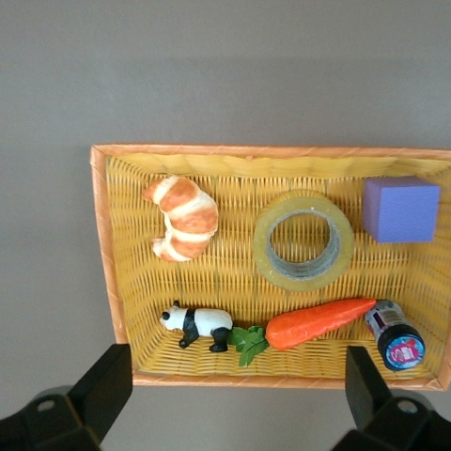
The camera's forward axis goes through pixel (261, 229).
Give the position of the tape in the camera frame (x right, y down, z forward), in cm.
(5.2, 5.3, 41.3)

